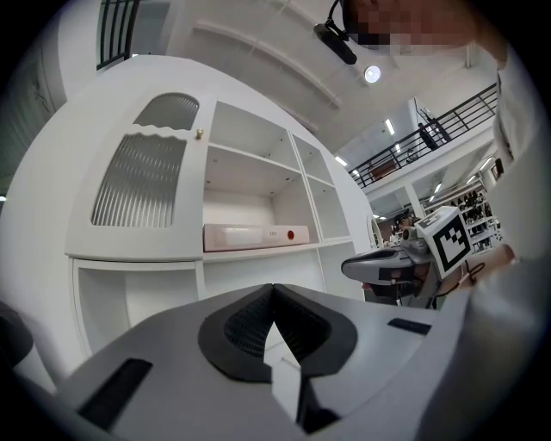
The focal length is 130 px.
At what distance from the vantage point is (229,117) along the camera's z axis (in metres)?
0.490

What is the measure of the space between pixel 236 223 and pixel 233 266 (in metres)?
0.178

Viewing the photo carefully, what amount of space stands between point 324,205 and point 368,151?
233.08 inches

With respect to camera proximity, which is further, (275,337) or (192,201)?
(275,337)

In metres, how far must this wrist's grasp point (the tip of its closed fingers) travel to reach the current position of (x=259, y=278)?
0.451

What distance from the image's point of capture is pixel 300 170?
0.538 meters

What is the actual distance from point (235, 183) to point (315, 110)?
5.098 m

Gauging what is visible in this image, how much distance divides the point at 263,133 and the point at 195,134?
0.430 meters

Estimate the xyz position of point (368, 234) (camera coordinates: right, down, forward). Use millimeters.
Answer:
(1257, 190, 1542)

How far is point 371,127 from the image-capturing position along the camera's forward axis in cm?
375.1

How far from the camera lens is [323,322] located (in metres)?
0.057

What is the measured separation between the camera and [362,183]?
388.0 centimetres

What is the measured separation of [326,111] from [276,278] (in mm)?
5463

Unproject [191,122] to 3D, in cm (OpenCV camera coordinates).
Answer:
(-24.8, -29.1, 29.1)

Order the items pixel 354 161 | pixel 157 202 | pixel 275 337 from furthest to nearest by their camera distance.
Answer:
pixel 354 161 → pixel 275 337 → pixel 157 202

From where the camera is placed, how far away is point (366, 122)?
355.5 centimetres

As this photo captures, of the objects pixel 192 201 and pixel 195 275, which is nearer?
pixel 195 275

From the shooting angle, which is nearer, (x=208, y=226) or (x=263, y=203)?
(x=208, y=226)

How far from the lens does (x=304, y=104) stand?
349.3cm

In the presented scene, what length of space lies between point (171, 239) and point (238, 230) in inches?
5.43

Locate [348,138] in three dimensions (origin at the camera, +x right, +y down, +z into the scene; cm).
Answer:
(272.9, -309.5, 401.5)

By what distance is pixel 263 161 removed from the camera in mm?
429

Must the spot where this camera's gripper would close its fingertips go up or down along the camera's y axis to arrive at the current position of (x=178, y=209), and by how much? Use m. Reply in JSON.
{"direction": "up", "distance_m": 0.075}

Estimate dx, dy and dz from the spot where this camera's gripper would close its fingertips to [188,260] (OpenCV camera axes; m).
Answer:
(-0.170, 0.021, 0.102)

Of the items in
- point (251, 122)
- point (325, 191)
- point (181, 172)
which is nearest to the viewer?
point (181, 172)

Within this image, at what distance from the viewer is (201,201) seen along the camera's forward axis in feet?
0.829

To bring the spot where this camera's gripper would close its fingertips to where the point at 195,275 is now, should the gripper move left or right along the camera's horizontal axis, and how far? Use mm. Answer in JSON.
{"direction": "left", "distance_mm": 159}
